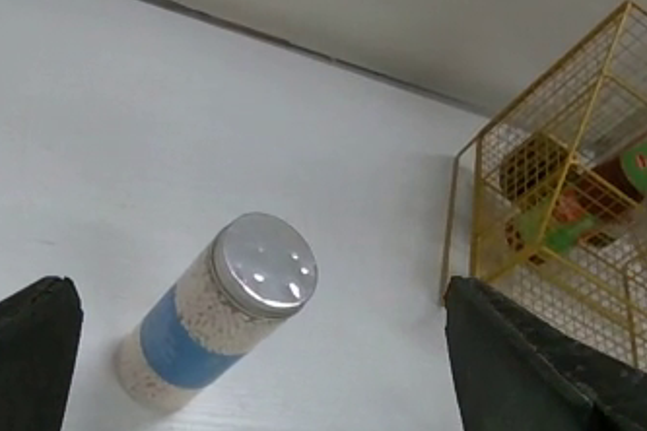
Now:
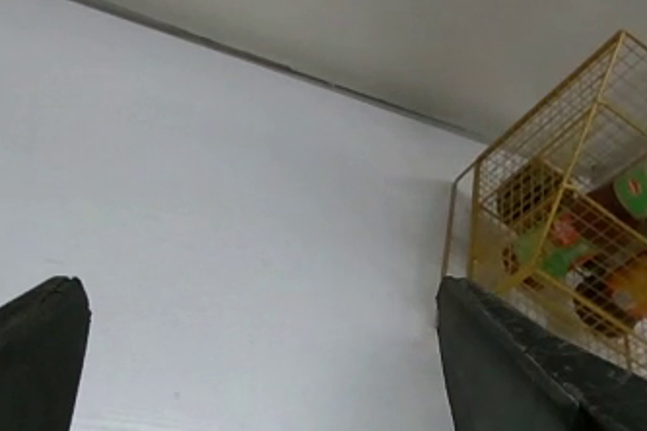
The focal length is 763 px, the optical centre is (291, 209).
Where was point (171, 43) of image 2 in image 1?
[167, 18]
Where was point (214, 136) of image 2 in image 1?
[212, 113]
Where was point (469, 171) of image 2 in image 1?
[471, 146]
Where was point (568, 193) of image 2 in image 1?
[573, 168]
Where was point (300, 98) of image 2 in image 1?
[299, 72]
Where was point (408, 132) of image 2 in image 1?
[410, 107]
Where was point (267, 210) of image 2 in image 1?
[266, 188]
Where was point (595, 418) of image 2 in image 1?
on the gripper
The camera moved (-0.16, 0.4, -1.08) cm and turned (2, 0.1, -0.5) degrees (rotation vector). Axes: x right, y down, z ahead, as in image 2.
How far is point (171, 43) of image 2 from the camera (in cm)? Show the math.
Same point in image 1: (167, 18)
Lens distortion: small
With the camera's turn undone = (167, 18) rotated by (-2, -0.1, 0.5) degrees = (168, 45)
Parallax in x = 168 - 171 = -3 px, too small to triangulate
Estimated depth: about 70.5 cm
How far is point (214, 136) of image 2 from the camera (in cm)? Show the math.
Same point in image 1: (212, 113)
Lens distortion: small
With the camera's turn undone = (212, 113) rotated by (-2, -0.1, 0.5) degrees = (212, 139)
Parallax in y = 139 - 136 = 3 px, too small to triangulate
Estimated depth: about 66.5 cm
